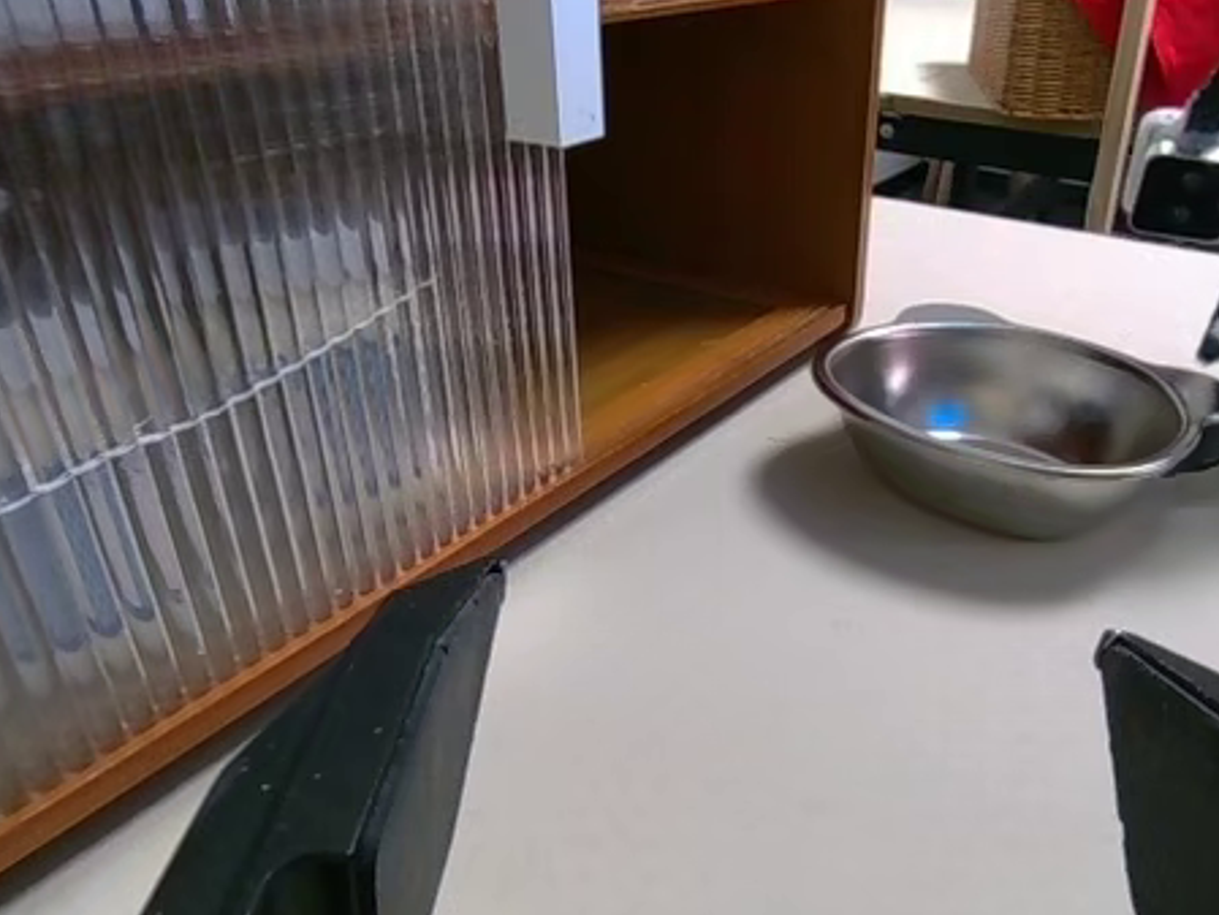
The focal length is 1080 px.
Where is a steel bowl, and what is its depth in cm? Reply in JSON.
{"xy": [1022, 430], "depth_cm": 42.9}
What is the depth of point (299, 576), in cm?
27.7
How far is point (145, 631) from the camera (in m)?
0.244
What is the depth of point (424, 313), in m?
0.290
